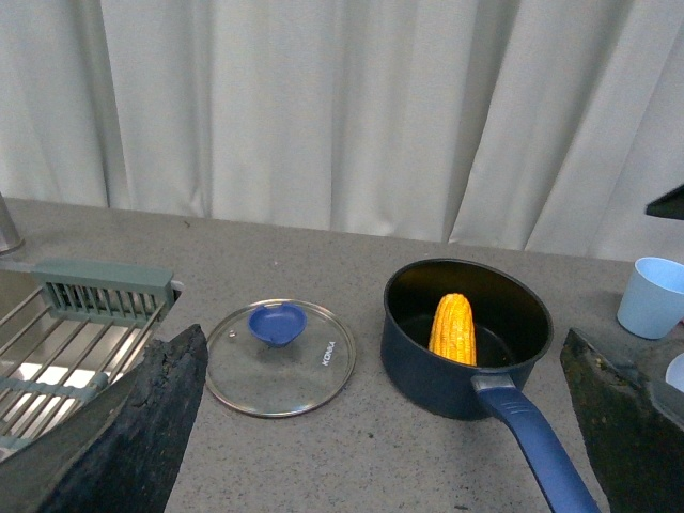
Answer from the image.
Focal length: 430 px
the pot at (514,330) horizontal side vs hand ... right
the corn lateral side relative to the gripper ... right
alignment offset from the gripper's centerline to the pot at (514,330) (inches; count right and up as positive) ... (7.4, -9.6)
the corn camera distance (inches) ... 16.8
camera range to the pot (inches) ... 19.2
